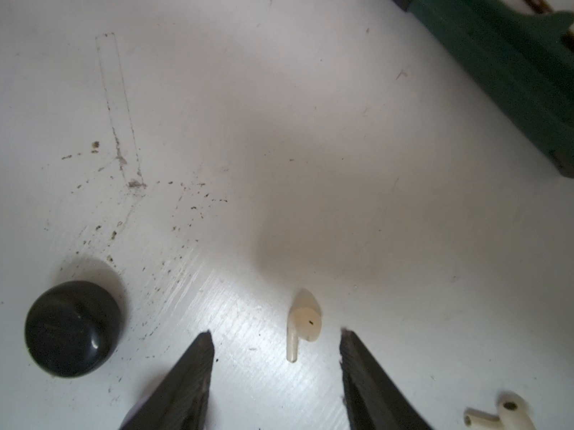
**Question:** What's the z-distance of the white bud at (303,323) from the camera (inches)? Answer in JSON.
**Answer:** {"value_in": 6}

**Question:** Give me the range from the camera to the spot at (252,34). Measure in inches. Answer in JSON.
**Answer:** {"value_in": 5}

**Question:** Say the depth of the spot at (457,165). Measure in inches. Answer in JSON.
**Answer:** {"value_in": 5}

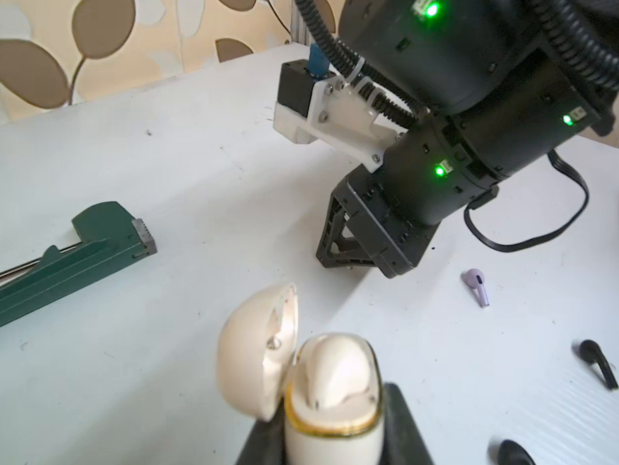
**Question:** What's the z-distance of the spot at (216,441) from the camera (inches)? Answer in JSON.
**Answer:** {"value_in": 8}

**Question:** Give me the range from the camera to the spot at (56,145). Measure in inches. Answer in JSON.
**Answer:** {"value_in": 16}

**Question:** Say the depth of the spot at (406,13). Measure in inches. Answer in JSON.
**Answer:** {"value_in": 4}

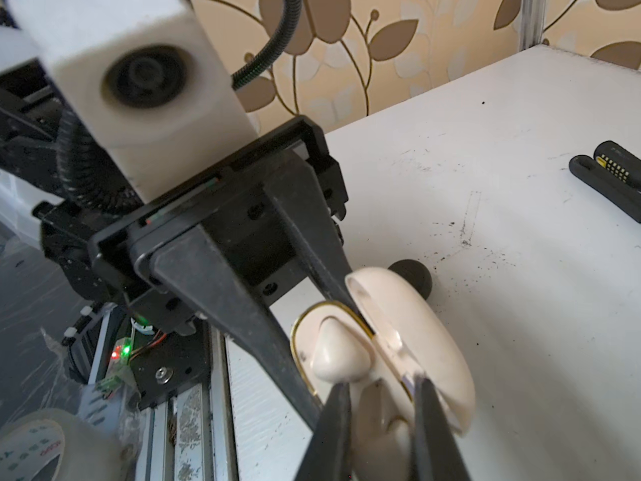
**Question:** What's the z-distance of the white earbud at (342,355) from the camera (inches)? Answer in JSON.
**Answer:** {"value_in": 4}

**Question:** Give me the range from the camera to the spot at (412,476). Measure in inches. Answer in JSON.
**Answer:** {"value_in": 3}

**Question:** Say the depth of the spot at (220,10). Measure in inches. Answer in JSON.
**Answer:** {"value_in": 20}

